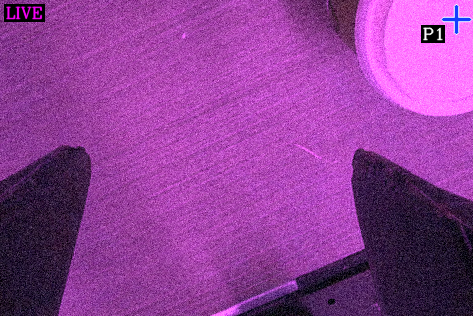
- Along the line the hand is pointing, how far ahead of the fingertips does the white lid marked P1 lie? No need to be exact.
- Roughly 81 millimeters
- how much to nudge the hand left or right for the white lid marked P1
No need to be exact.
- Right by 106 millimeters
